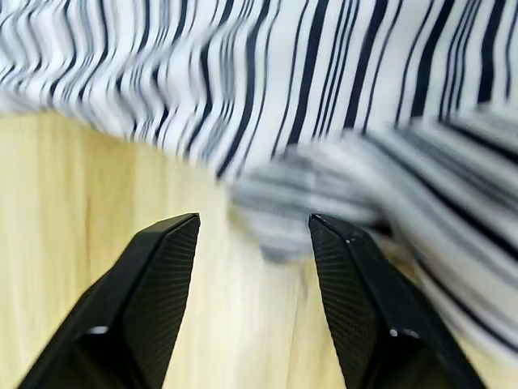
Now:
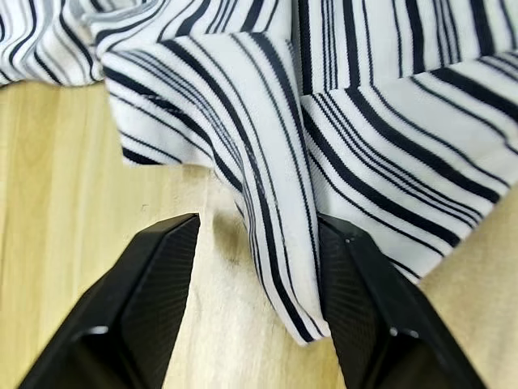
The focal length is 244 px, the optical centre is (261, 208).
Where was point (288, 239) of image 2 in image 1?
moved
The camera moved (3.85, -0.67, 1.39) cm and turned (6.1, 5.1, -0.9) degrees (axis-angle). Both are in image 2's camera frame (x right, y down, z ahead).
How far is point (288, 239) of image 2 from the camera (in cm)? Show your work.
Same point in image 1: it moved, so can't triangulate
Estimated depth: about 8.6 cm
